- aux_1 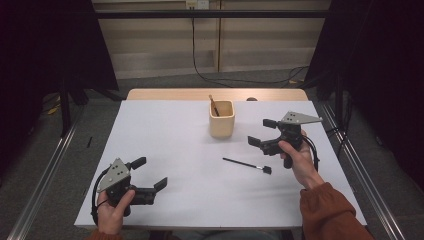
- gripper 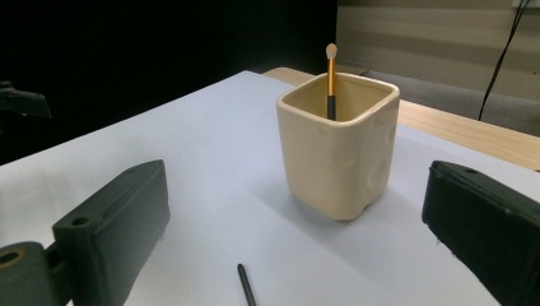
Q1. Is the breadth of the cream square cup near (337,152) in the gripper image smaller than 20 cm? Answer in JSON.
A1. {"answer": true}

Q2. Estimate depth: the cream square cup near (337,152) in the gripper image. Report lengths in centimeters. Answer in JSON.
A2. {"answer_cm": 20.5}

